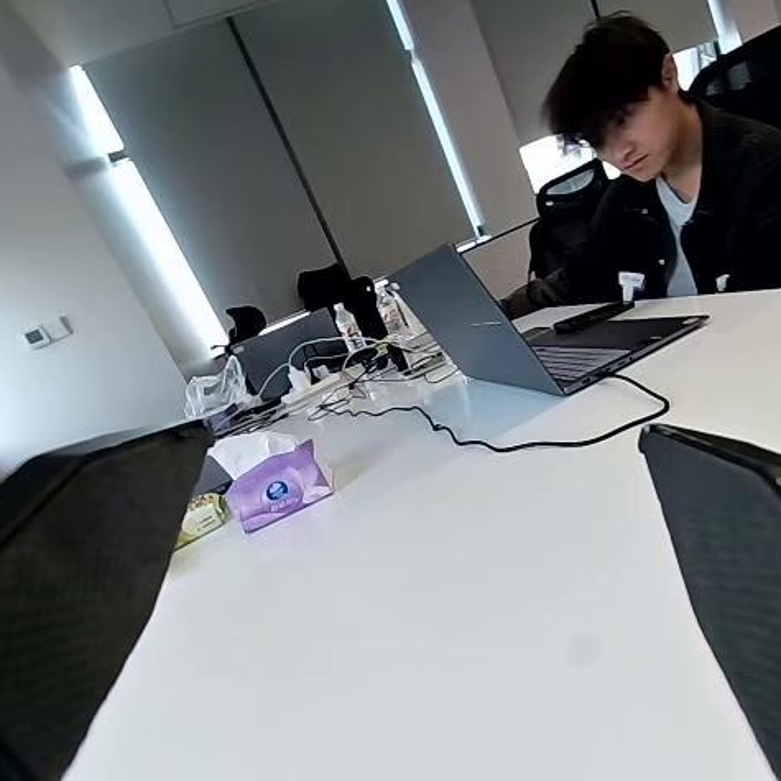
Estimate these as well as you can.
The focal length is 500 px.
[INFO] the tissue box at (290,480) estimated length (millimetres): 129
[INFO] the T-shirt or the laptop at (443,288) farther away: T-shirt
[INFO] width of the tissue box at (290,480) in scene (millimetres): 79
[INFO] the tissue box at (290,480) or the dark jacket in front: tissue box
